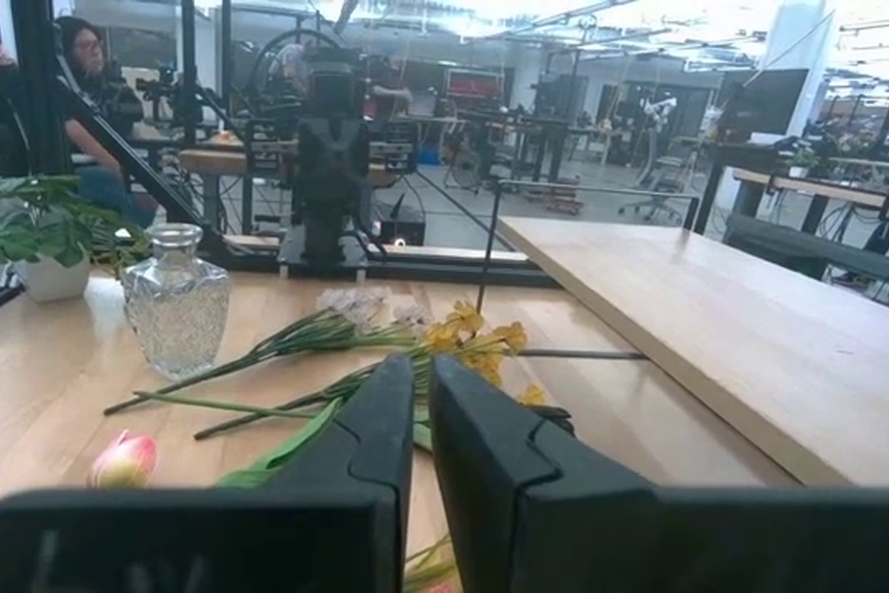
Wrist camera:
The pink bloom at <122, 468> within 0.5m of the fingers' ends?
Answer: yes
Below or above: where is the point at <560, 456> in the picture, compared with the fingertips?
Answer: below
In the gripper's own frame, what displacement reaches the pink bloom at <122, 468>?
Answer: 0.156m to the left / 0.148m down / 0.157m forward
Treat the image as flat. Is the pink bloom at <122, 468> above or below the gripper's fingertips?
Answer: below
